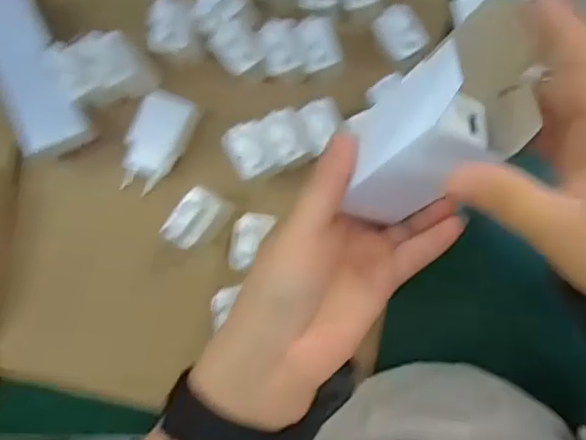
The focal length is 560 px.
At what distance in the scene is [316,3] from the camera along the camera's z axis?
43.4cm

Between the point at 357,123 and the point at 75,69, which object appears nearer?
the point at 357,123

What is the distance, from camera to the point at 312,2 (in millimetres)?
434

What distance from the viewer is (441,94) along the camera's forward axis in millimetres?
213

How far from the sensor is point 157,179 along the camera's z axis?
49.6cm

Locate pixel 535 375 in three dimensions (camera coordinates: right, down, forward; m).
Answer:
(0.200, 0.128, 0.446)

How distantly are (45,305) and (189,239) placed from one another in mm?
144

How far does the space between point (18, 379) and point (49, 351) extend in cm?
3.0

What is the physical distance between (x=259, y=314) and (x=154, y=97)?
0.270 meters

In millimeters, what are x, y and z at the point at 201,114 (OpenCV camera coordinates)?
(-71, -90, 487)

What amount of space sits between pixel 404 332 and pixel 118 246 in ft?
0.809

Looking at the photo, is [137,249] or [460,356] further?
[137,249]

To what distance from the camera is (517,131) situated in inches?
8.97

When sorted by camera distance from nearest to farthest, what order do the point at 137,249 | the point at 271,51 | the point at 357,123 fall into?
1. the point at 357,123
2. the point at 271,51
3. the point at 137,249

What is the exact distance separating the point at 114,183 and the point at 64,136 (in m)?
0.053

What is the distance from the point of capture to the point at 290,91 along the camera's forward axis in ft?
1.610

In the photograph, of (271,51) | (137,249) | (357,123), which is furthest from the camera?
(137,249)

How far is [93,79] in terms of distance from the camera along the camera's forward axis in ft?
1.499

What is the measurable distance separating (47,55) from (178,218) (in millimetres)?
159

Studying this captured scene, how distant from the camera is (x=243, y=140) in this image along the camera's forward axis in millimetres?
432

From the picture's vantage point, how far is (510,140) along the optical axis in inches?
9.05

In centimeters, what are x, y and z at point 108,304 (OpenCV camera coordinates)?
(-14.3, 6.5, 52.1)

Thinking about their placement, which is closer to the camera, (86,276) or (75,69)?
(75,69)
